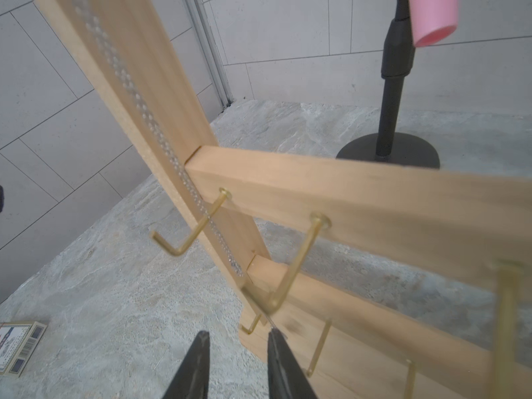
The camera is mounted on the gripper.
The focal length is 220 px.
Question: which object is closer to the fingertips, the wooden stand near (441, 213) or the black stand near (390, 147)? choose one please.
1) the wooden stand
2) the black stand
Answer: 1

Question: Along the camera's depth axis, is the black stand near (390, 147) farther or closer than the brass hook near (226, 194)?
1) farther
2) closer
Answer: 1

Question: Which vertical direction in image space increases the gripper's clearance from the brass hook near (226, 194)?
1) up
2) down
Answer: 2

Question: So in this shot, is the wooden stand near (441, 213) right or left of the brass hook near (226, 194)?
1) left
2) right
Answer: 2

